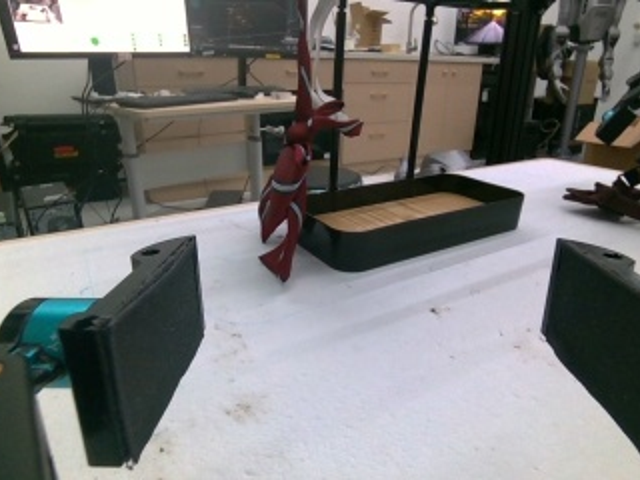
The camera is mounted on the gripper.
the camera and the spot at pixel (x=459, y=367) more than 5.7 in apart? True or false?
true
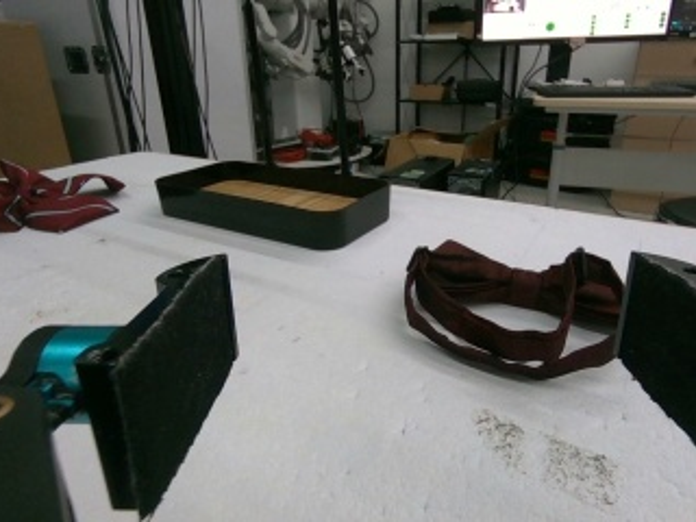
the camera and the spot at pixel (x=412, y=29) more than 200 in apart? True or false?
false
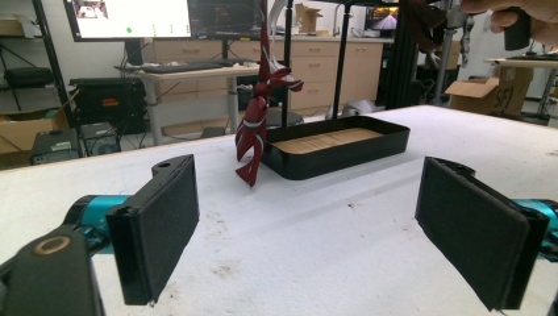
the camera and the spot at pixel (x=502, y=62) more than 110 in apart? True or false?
false
